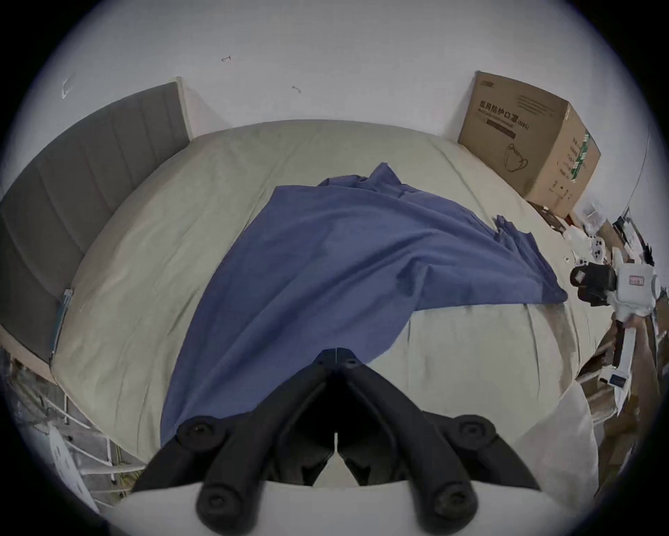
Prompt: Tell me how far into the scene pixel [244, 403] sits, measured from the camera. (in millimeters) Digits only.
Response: 142

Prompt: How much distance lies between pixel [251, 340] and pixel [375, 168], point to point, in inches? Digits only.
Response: 17.8

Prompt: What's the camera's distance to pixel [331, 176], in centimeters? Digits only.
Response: 39.8

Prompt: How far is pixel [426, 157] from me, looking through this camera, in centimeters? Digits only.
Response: 54.8

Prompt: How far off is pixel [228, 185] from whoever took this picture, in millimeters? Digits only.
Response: 368

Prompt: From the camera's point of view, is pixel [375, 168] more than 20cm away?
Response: Yes.

